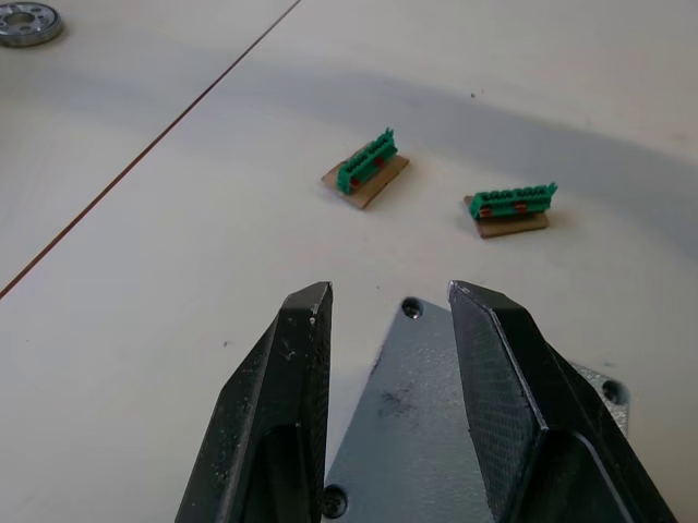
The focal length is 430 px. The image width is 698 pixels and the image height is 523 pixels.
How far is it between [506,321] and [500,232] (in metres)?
0.17

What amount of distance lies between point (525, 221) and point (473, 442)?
180 mm

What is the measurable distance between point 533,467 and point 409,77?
0.30m

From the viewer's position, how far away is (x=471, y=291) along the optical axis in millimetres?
91

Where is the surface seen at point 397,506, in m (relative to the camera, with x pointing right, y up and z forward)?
(0.012, -0.063, 0.108)

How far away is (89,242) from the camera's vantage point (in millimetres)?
208

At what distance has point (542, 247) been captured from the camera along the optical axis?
233 mm

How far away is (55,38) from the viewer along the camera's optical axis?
290 mm

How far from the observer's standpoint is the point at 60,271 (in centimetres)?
19.7

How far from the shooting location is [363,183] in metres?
0.24

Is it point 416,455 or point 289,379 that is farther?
point 416,455

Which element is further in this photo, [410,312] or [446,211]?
[446,211]

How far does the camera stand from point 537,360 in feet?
0.22

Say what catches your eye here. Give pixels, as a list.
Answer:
- flat grey plastic lid [437, 435]

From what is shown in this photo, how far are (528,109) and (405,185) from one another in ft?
0.42

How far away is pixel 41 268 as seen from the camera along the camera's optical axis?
196mm

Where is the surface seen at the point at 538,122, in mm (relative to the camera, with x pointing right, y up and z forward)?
(132, 96, 298)

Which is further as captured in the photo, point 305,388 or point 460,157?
point 460,157
